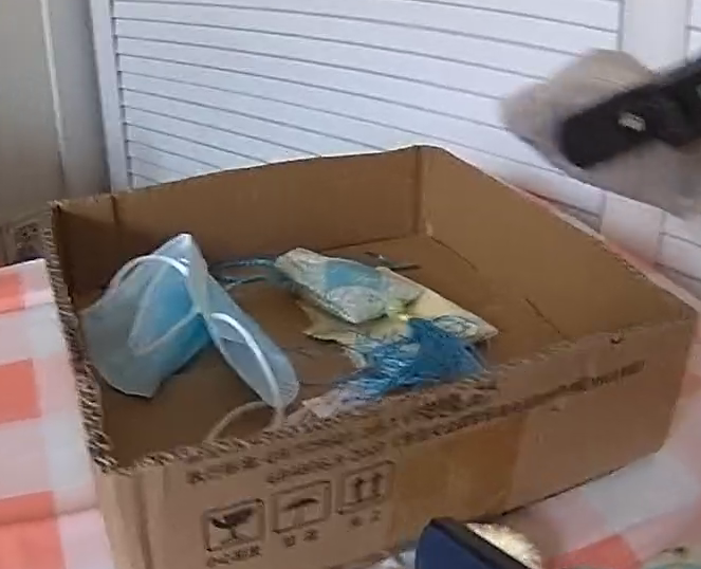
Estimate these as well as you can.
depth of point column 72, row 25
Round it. 97 centimetres
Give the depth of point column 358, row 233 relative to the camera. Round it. 51 centimetres
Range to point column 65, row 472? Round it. 32 centimetres
